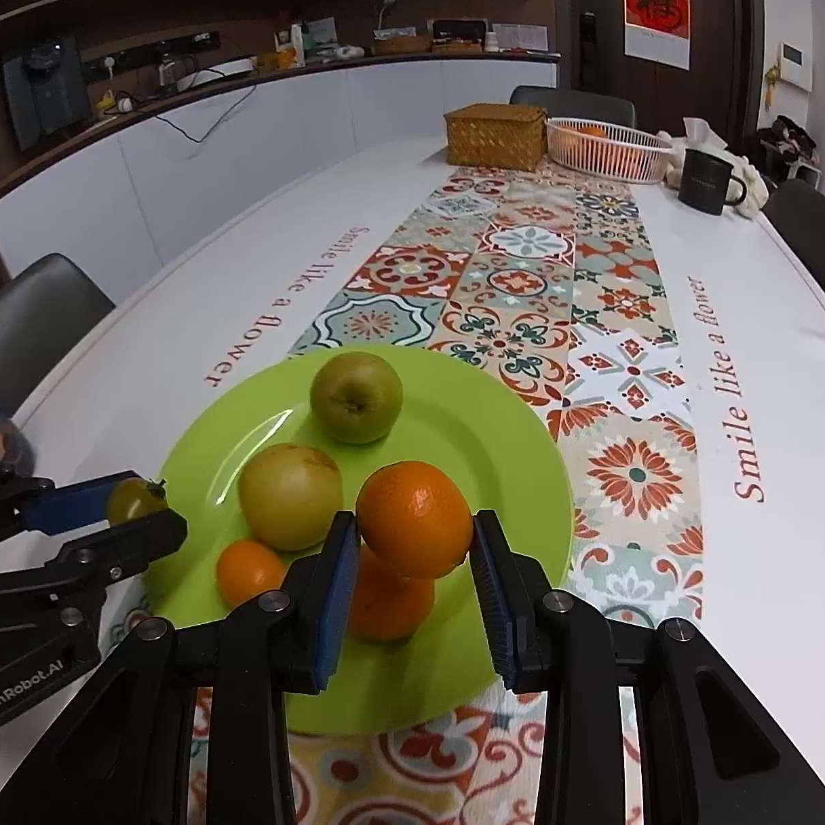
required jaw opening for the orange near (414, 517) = 0.028 m
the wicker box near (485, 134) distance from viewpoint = 0.579 m
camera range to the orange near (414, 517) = 0.102 m
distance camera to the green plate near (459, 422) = 0.228 m
